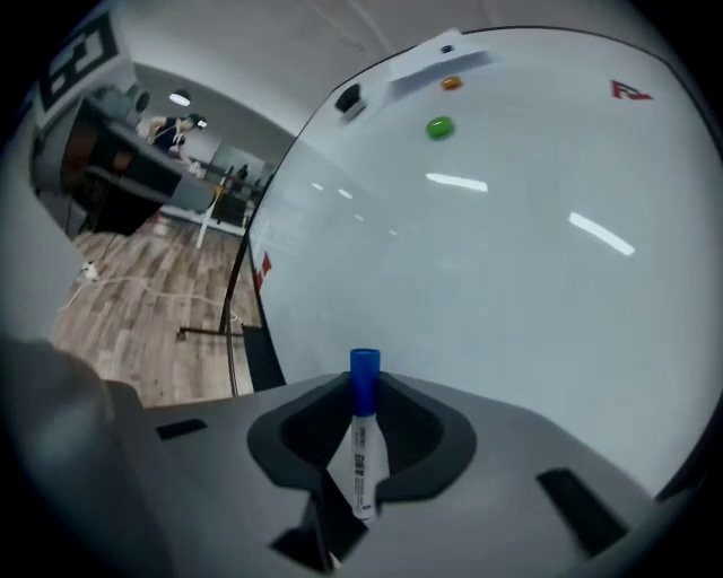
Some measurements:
**Question:** Which is the more distant of point column 343, row 360 and point column 220, row 182?
**Answer:** Point column 220, row 182

**Question:** Which is the more distant of point column 467, row 260 and point column 397, row 218?
**Answer:** Point column 397, row 218

**Question:** Which is the more distant of point column 501, row 360 and point column 288, row 320?
**Answer:** Point column 288, row 320

**Question:** What's the distance to point column 229, row 225 from the camera position? A rough figure will do.
**Answer:** 2999 millimeters

**Question:** Next, the distance between point column 467, row 260 and point column 229, row 225. A rough figure will do.
**Answer:** 4390 millimeters

